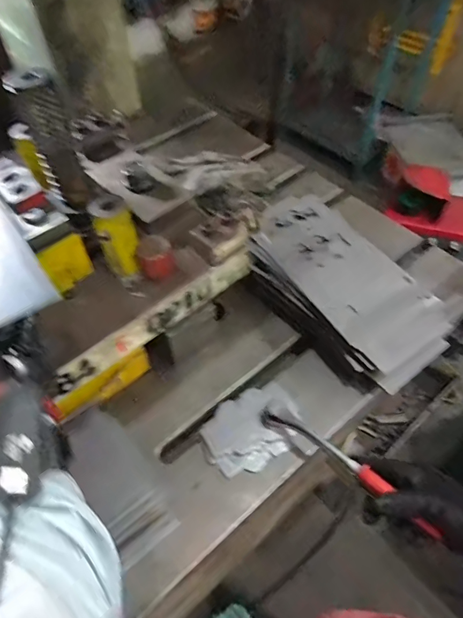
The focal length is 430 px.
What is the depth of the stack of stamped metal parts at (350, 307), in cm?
63.0
